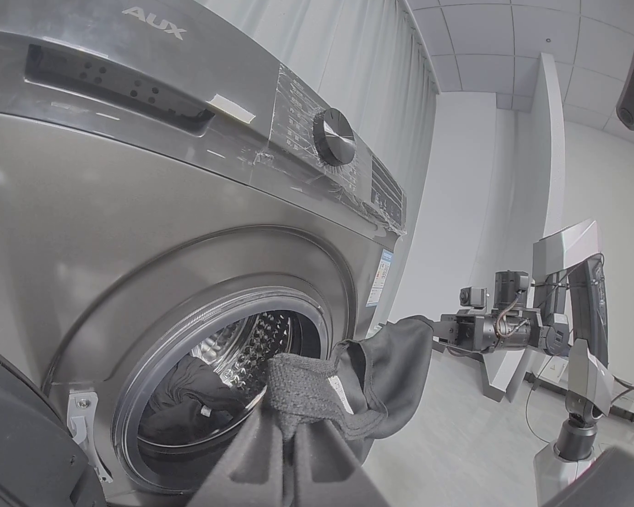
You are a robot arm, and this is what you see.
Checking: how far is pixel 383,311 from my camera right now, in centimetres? 236 cm.
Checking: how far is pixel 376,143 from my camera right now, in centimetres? 139 cm.
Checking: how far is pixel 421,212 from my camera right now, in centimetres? 242 cm.
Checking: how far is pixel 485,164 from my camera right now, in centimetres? 215 cm.
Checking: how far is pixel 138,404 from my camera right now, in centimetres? 14 cm.
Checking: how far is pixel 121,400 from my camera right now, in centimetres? 13 cm.
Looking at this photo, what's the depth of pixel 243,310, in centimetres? 21 cm.
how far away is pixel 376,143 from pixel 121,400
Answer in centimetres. 158 cm.
